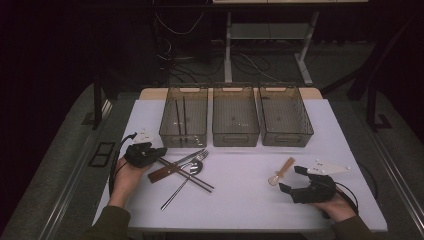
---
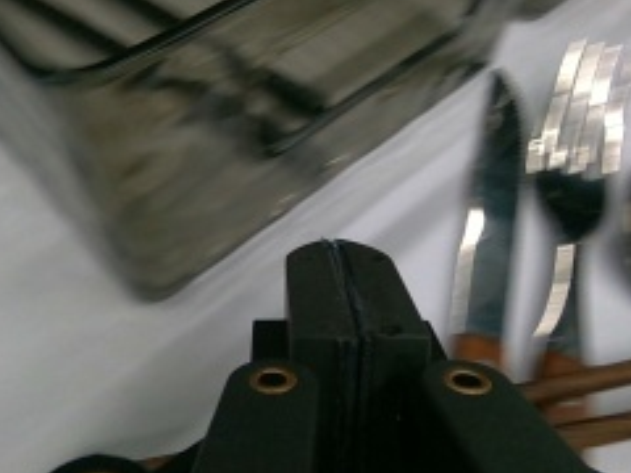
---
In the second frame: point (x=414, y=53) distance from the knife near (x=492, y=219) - 5 cm
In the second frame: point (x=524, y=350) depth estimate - 15 cm
